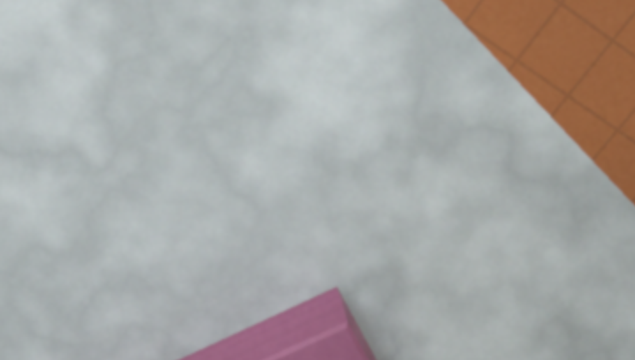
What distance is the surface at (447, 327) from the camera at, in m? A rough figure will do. around 0.21m
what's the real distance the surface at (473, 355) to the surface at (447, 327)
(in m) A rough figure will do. around 0.01m
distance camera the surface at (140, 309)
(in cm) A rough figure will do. around 20cm
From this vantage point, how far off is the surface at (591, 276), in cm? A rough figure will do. around 21cm
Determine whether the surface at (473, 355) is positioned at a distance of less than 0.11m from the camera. no
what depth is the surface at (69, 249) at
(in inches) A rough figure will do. around 7in
